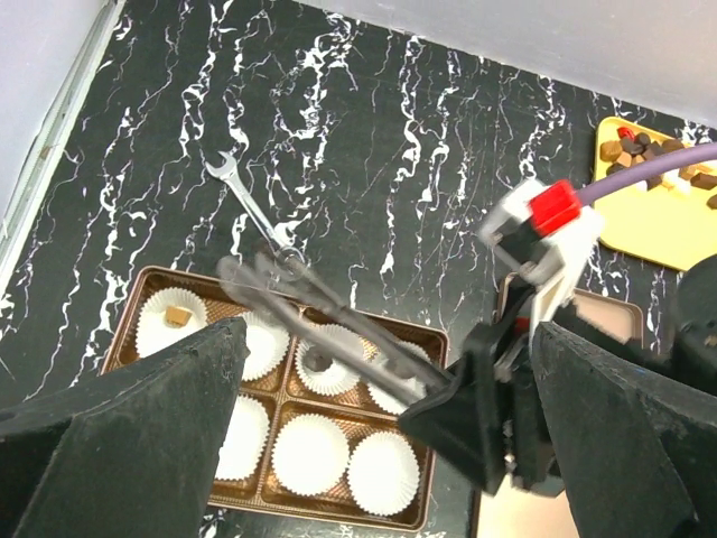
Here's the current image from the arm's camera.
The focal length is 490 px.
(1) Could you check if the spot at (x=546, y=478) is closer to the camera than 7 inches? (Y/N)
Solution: N
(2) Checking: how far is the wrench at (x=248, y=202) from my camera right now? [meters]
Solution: About 0.578 meters.
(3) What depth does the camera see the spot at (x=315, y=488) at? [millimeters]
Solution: It's 467 millimeters away.
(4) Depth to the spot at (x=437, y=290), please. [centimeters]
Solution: The spot at (x=437, y=290) sits about 58.7 centimeters away.
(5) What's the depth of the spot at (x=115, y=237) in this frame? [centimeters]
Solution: It's roughly 54.2 centimeters from the lens.
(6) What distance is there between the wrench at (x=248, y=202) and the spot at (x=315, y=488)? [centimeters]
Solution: Just about 32.1 centimeters.
